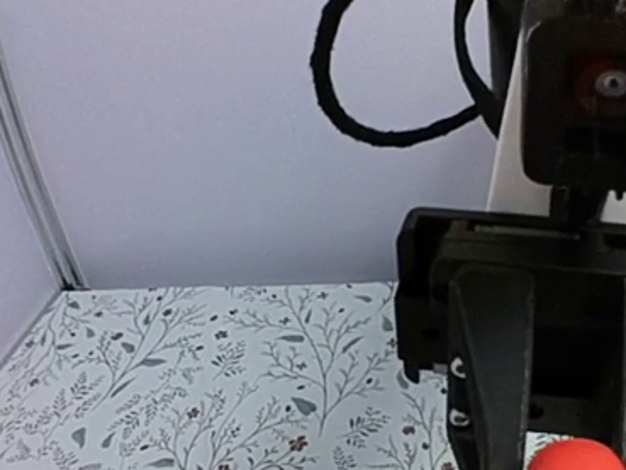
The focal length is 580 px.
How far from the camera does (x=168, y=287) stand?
802 millimetres

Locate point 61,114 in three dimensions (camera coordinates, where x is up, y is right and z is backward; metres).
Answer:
(0.174, -0.362, -0.772)

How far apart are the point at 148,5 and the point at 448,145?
408 mm

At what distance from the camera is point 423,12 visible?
0.600 meters

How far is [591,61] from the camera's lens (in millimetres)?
93

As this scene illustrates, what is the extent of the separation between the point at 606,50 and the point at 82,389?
677 mm

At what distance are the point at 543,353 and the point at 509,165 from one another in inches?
2.23

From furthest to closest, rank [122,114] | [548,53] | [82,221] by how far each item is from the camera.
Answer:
[82,221]
[122,114]
[548,53]

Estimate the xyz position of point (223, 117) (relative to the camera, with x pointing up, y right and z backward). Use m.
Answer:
(0.148, -0.115, -0.721)

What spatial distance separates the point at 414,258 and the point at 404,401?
41.1 centimetres

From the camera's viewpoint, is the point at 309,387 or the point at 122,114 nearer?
the point at 309,387

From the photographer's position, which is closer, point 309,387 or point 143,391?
point 309,387

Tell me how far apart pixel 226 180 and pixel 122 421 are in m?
0.337

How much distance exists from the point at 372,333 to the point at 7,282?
0.539m

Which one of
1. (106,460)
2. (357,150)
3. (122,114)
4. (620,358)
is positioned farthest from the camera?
(122,114)

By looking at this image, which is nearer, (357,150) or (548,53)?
(548,53)

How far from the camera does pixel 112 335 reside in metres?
0.726

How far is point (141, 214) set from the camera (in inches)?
32.50

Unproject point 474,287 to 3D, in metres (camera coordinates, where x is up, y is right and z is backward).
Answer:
(-0.013, 0.039, -0.138)

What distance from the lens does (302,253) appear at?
794 mm

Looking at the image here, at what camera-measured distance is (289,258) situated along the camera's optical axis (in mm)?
803

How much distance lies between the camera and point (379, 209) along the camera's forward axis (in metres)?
0.736

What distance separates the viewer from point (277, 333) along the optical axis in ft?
2.206
